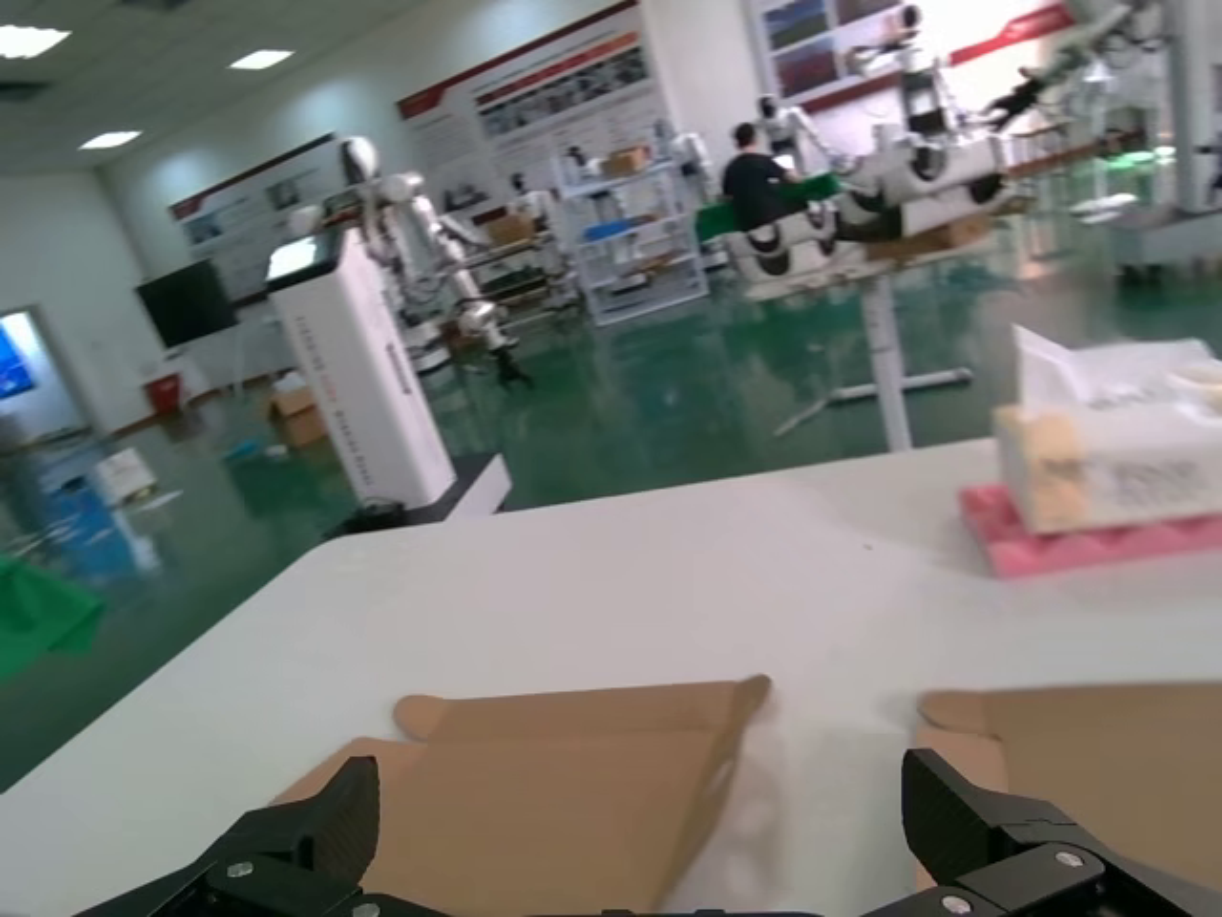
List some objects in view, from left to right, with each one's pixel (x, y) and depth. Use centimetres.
1. wall poster: [16, 377]; 572.0 cm
2. green cloth: [41, 614]; 179.2 cm
3. red bucket: [163, 394]; 648.0 cm
4. black monitor: [189, 304]; 601.6 cm
5. wall poster: [237, 224]; 636.8 cm
6. brown cardboard box: [296, 417]; 566.0 cm
7. black monitor: [310, 258]; 244.2 cm
8. white kiosk machine: [325, 287]; 244.2 cm
9. brown cardboard box: [510, 230]; 639.7 cm
10. brown cardboard box: [587, 801]; 43.4 cm
11. wall poster: [590, 85]; 607.2 cm
12. brown cardboard box: [627, 163]; 611.4 cm
13. white shelf rack: [653, 264]; 606.9 cm
14. brown cardboard box: [967, 232]; 171.4 cm
15. pink foam tray: [993, 518]; 57.6 cm
16. white tissue pack: [1123, 434]; 49.2 cm
17. brown cardboard box: [1138, 768]; 35.3 cm

